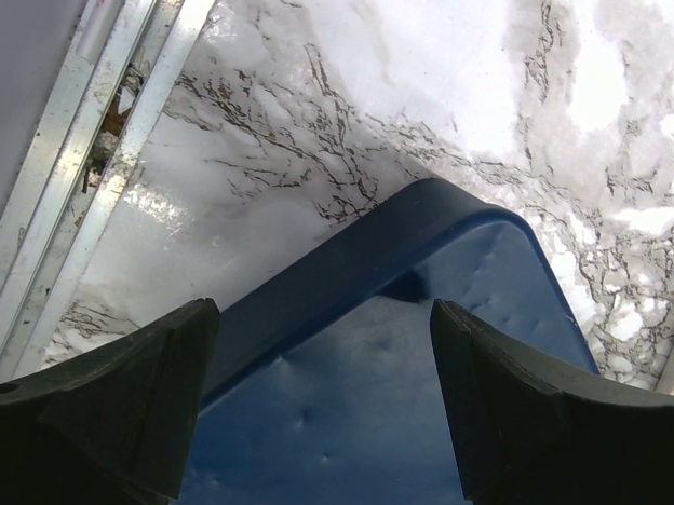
Q: depth of pixel (58, 421)
[a] 7 centimetres
[b] 2 centimetres
[c] 4 centimetres
A: a
Q: What's the distance to pixel (242, 52) from the camera position?
[a] 3 centimetres
[b] 5 centimetres
[c] 10 centimetres
[d] 17 centimetres
A: d
Q: How far from the camera would you say pixel (205, 491) is?
[a] 26 centimetres
[b] 17 centimetres
[c] 63 centimetres
[d] 41 centimetres
A: b
Q: camera to pixel (405, 477) distance pls
[a] 19 centimetres
[b] 34 centimetres
[c] 10 centimetres
[d] 61 centimetres
A: a
